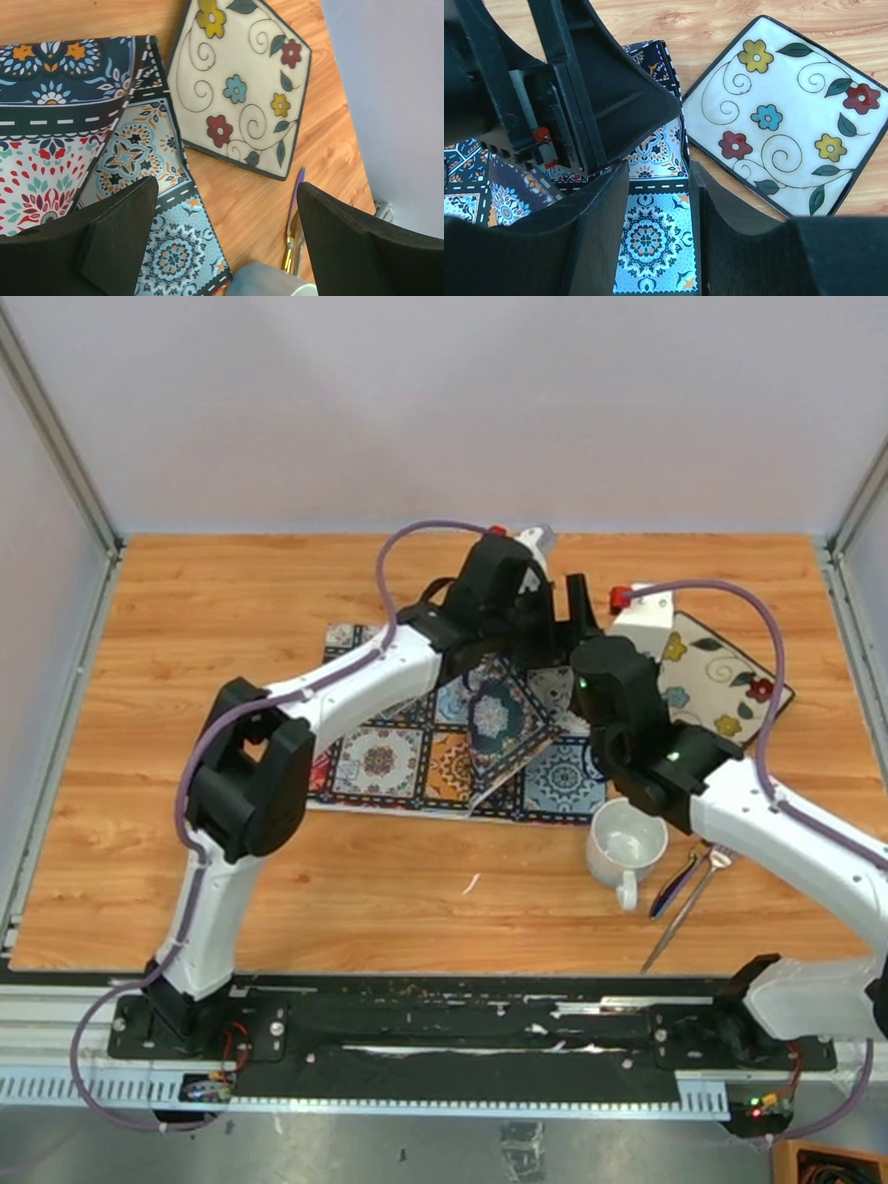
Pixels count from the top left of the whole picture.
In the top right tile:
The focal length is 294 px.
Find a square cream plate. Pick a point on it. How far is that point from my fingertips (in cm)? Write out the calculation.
Where the fingertips would meet: at (657, 170), depth ≈ 14.9 cm
Square cream plate: at (791, 112), depth ≈ 36.1 cm
Ahead = object depth - fingertip depth = 36.1 - 14.9 = 21.2 cm
Right of the fingertips ≈ 15.7 cm
Down from the fingertips ≈ -4.2 cm
Total distance = sqrt(ahead^2 + right^2 + down^2) = sqrt(21.2^2 + 15.7^2 + (-4.2)^2) = 26.7 cm
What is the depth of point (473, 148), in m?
0.358
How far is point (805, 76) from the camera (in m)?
0.376
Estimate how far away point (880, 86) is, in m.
0.360
